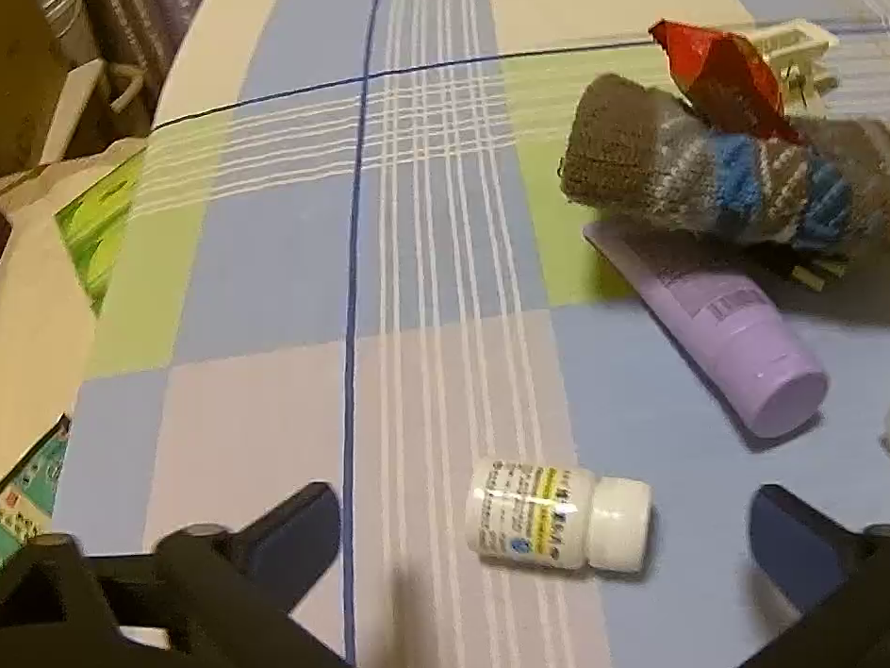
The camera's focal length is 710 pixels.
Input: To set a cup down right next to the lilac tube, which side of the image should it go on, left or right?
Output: right
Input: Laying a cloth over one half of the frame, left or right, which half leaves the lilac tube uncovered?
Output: left
